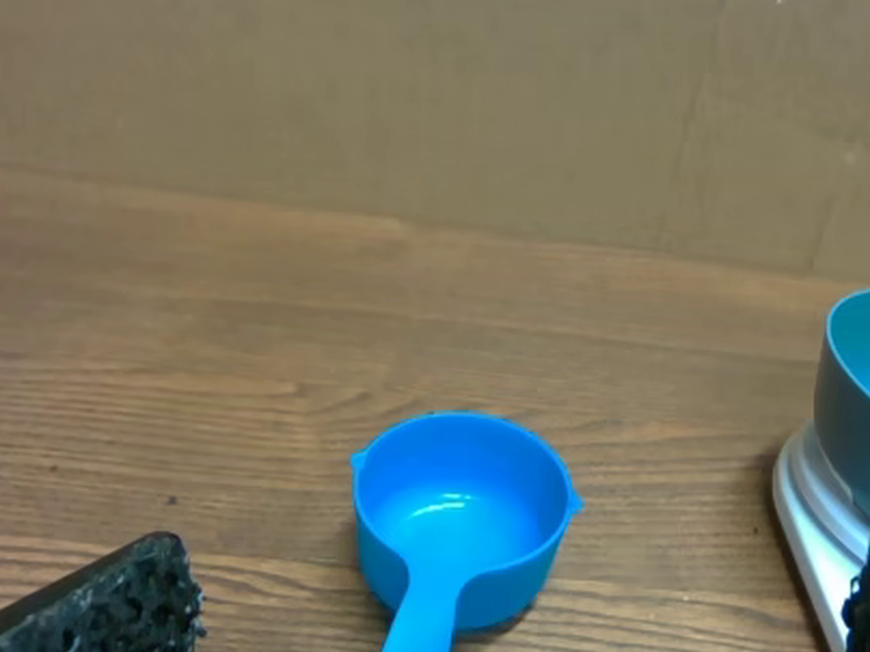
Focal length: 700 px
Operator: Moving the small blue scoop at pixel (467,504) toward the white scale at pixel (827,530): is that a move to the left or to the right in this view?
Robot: right
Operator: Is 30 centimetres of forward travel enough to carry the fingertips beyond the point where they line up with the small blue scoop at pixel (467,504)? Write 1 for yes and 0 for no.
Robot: 1
